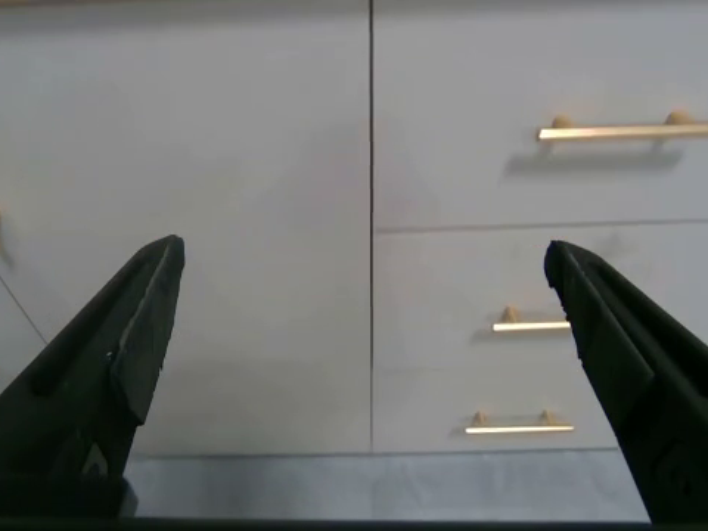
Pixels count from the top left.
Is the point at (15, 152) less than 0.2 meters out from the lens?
no
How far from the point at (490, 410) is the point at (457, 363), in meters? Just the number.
0.099
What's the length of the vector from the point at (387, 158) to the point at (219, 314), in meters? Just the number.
0.212
